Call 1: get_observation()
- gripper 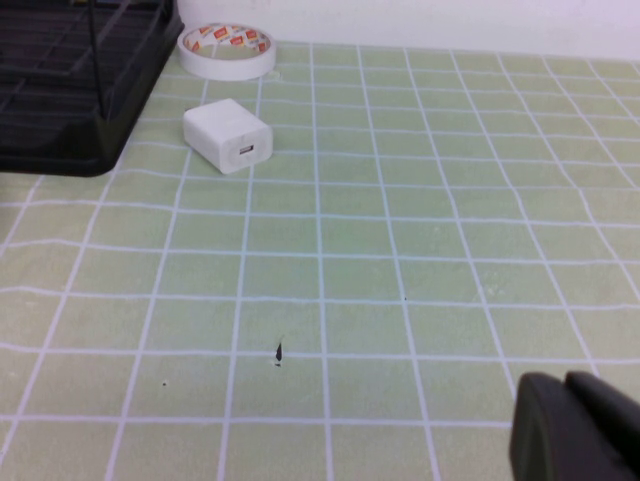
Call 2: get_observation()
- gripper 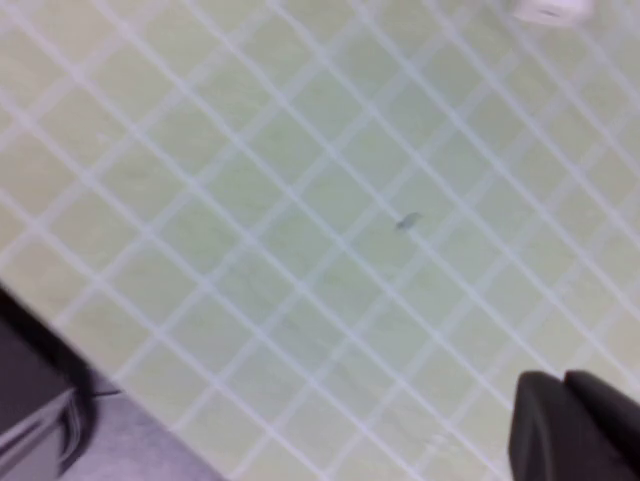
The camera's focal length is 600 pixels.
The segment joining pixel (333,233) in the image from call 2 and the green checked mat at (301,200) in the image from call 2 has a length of three centimetres.
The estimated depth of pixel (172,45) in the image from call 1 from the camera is sixty-one centimetres.
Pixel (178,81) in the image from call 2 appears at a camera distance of thirty-nine centimetres.
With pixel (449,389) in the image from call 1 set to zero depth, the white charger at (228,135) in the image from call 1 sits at twelve centimetres.
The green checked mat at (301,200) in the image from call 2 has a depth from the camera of forty centimetres.
